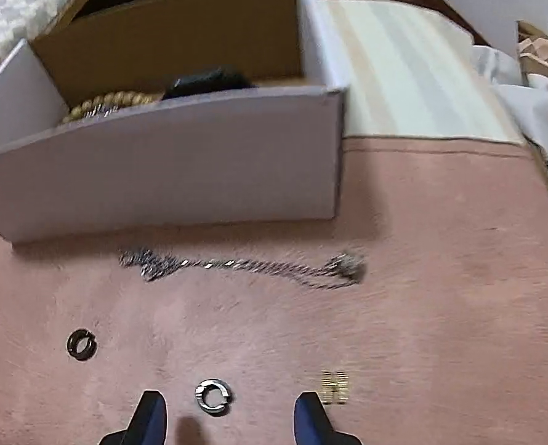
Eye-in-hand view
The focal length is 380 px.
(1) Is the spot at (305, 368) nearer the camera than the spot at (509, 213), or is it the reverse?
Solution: The spot at (305, 368)
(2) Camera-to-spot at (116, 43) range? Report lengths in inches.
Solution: 7.8 in
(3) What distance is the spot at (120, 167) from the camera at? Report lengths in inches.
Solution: 5.2 in
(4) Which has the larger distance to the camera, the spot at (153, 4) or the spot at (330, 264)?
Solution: The spot at (153, 4)
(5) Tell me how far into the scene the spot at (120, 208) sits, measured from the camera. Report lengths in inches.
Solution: 6.1 in
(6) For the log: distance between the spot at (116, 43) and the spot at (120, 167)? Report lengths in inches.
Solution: 4.6 in
